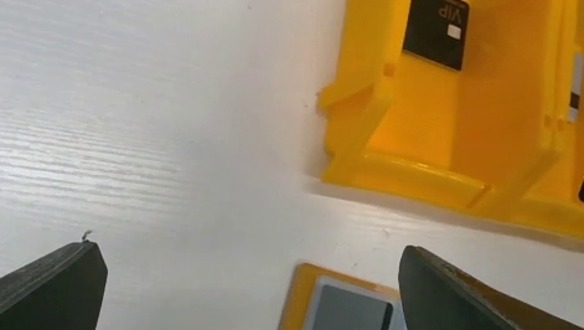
Out of point (261, 129) and point (460, 292), closest to the camera is point (460, 292).
Of the pair point (146, 88) and point (331, 49), the one farther out is point (331, 49).
From the lens, point (99, 88) is about 29.8 centimeters away.
The distance between the lens and point (539, 4) is 35.2 centimeters.
The camera is separated from point (197, 49) by 32.5 centimeters.
